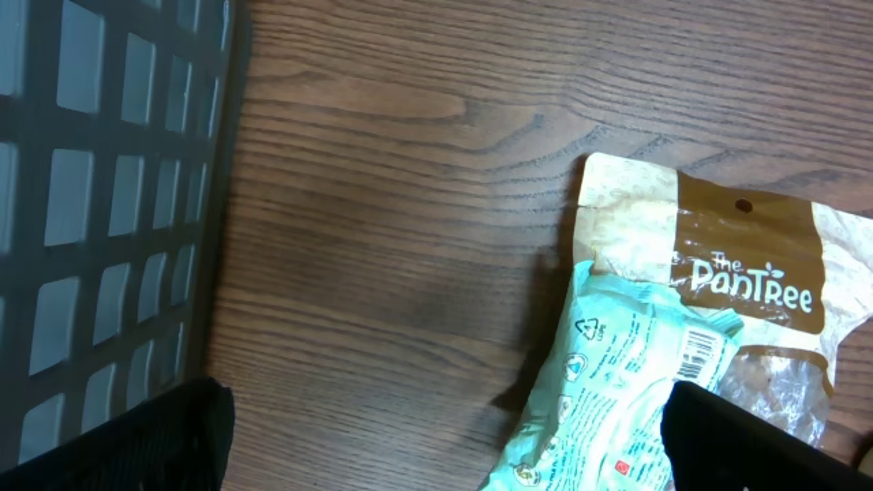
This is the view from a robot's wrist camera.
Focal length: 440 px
For the next grasp on the teal packet, shift left or shift right? right
For the next grasp on the PanTree pouch @ [759, 253], shift left or shift right? right
How far ahead of the fingertips is the PanTree pouch @ [759, 253], measured along the gripper's pointing direction? In millimetres, please. Just the number. 104
How far ahead along the tool axis is the teal packet from the TCP? In millimetres, please. Just the number. 74
